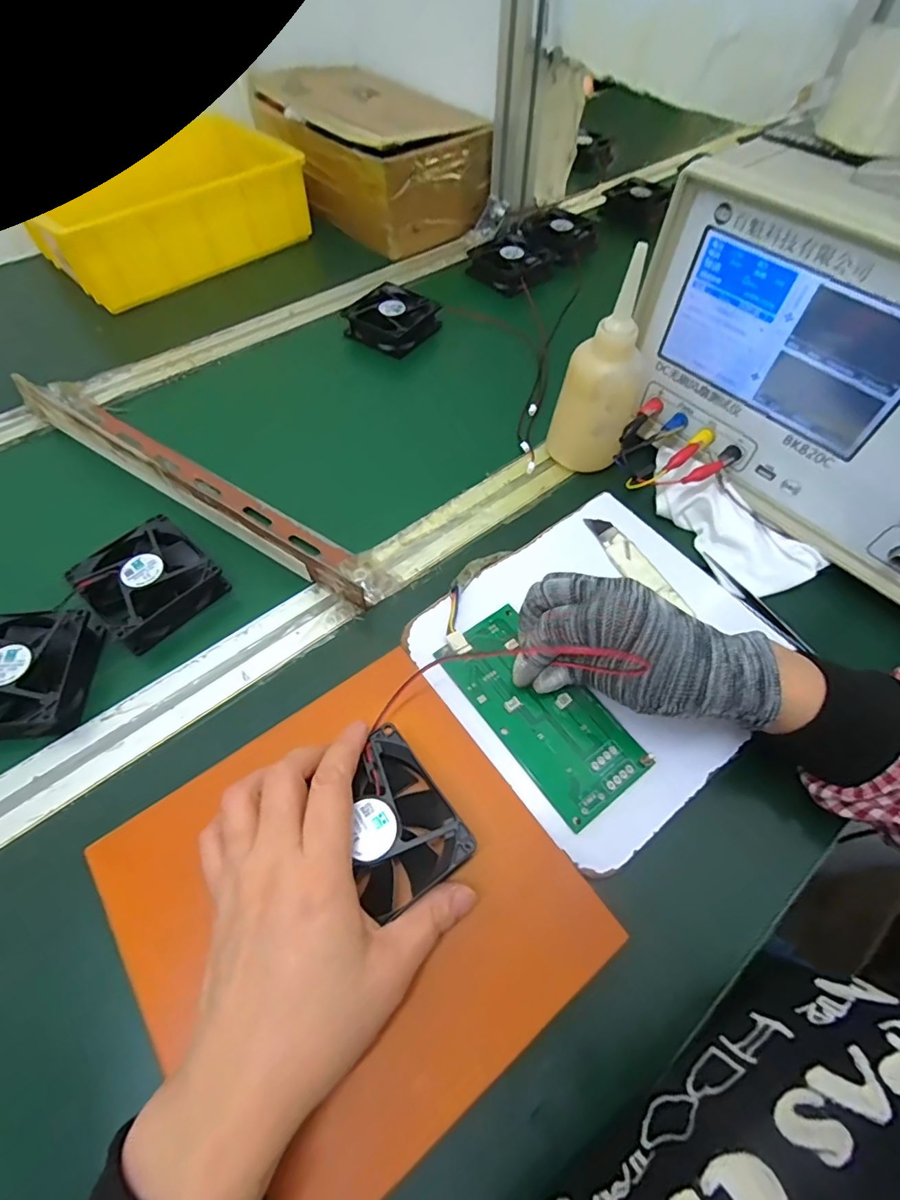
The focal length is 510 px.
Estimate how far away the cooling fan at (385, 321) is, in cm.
55.7
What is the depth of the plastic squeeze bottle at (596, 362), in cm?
40.2
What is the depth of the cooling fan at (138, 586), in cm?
37.3
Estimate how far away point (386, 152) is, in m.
0.61
